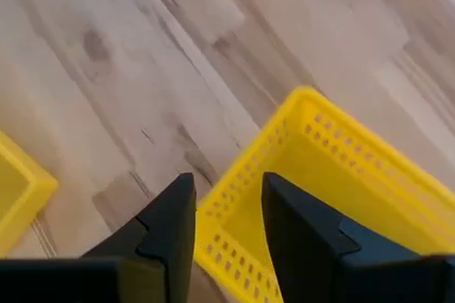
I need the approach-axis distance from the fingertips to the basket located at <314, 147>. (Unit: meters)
0.13 m
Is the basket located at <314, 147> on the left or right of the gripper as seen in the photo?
right
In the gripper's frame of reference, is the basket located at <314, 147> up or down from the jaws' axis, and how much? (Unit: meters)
down: 0.04 m
